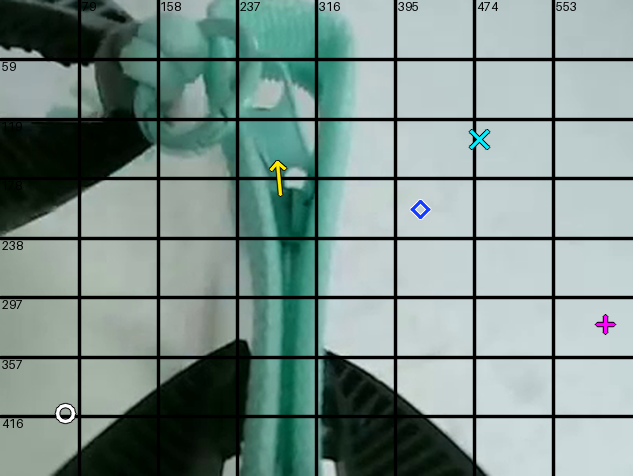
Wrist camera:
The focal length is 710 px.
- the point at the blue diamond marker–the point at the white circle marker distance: 0.180 m.
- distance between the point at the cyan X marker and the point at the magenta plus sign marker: 0.113 m.
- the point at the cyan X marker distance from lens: 0.355 m.
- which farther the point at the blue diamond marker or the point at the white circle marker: The point at the blue diamond marker.
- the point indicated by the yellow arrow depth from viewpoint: 0.142 m.
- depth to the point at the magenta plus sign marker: 0.355 m.
